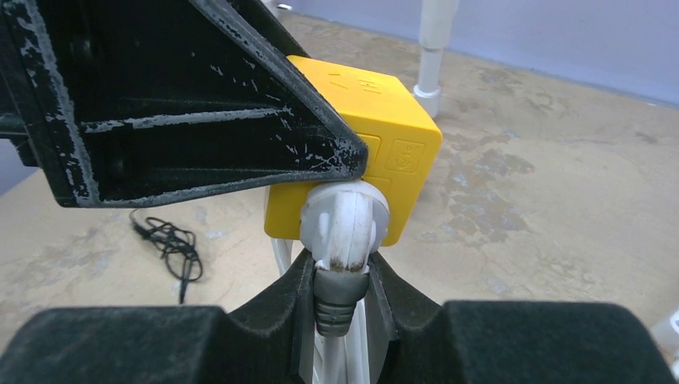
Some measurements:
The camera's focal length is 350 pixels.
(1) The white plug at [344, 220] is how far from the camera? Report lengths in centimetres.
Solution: 11
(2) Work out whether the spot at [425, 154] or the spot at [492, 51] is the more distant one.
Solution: spot at [492, 51]
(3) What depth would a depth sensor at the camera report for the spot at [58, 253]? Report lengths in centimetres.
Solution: 41
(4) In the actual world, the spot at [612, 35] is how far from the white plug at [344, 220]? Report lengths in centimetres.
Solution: 55
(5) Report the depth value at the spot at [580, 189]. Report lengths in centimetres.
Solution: 39
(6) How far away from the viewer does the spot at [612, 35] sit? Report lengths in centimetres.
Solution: 46
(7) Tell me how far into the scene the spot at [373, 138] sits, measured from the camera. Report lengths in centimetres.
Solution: 12
